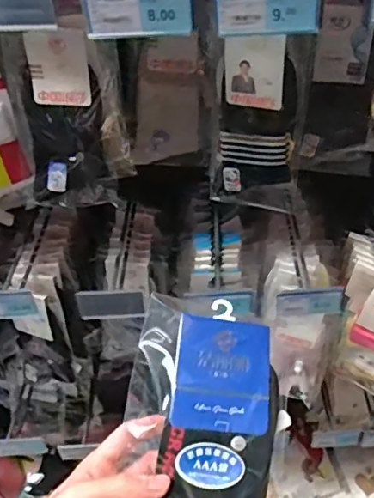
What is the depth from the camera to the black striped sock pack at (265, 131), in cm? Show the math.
Edge pixels: (290, 36), (269, 210)
Actual size parallel to the image plane ≈ 20.6 cm
Apparent size = sqrt((290 - 269)^2 + (210 - 36)^2) = 175 px
Focal length ≈ 520 px
Depth = focal length * actual size / apparent size = 520 * 20.6 / 175 = 61.2 cm
